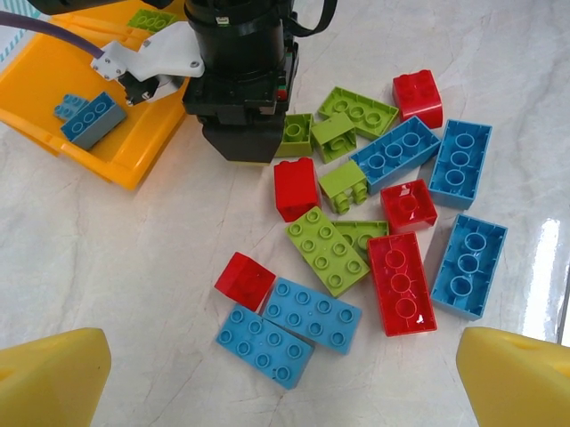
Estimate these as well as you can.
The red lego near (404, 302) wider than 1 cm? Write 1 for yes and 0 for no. 1
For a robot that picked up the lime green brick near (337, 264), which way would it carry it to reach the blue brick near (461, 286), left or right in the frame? right
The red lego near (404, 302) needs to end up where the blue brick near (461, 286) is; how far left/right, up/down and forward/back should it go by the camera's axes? 3.9 cm right, 0.9 cm up, 0.3 cm forward
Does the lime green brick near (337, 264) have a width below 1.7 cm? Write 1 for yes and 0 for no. 0
